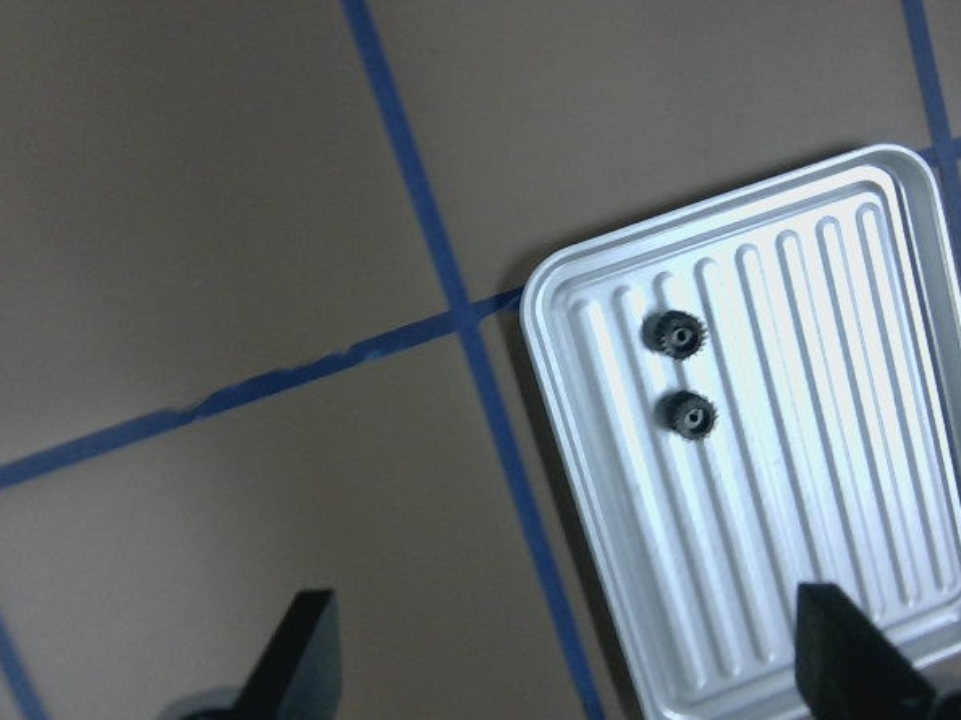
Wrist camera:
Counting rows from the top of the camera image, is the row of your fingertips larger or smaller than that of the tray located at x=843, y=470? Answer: Larger.
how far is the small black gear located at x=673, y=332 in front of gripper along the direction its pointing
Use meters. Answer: 0.175 m.
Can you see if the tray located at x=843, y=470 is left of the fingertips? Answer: No.
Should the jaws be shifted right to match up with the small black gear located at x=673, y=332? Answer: Yes.
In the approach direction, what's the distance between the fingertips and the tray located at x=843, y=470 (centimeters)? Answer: 19.5 cm.
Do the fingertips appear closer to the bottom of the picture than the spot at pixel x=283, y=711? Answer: No.
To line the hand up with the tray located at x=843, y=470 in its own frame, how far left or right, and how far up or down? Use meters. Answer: Right: 0.146 m and down: 0.027 m.
